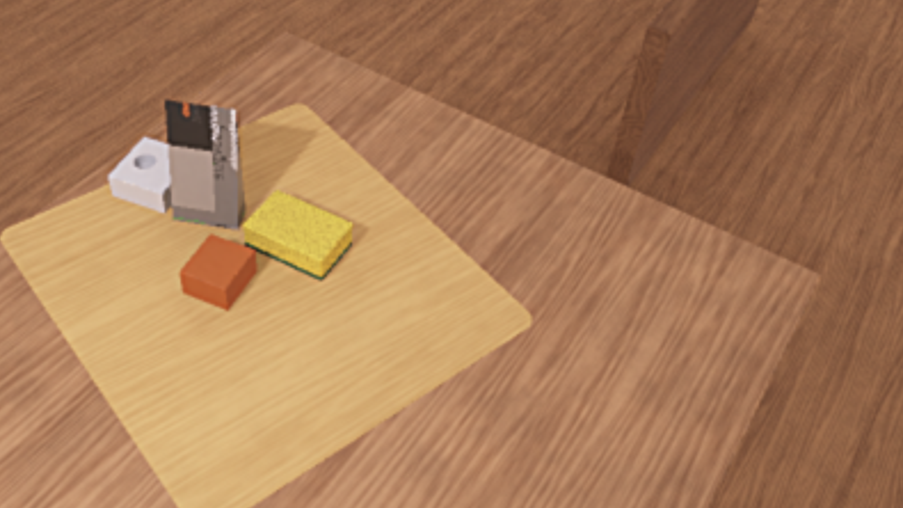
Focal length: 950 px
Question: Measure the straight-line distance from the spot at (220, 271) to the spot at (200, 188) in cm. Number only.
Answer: 10.7

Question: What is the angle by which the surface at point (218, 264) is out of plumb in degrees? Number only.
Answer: 90

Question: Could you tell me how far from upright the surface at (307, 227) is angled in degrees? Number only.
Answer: 90

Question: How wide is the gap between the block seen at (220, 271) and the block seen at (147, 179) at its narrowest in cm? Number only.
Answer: 8.2

